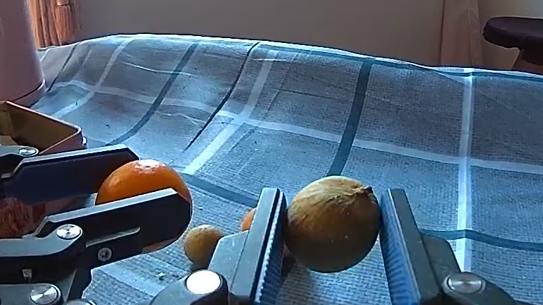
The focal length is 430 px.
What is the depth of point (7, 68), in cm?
41.3
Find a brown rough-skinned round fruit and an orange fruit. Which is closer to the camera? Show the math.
Brown rough-skinned round fruit: at (333, 218), depth ~ 10.7 cm
Orange fruit: at (141, 177), depth ~ 14.5 cm
Compare the depths: 10.7 < 14.5
Closer to the camera: brown rough-skinned round fruit
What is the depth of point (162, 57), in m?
0.48
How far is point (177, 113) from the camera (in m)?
0.41
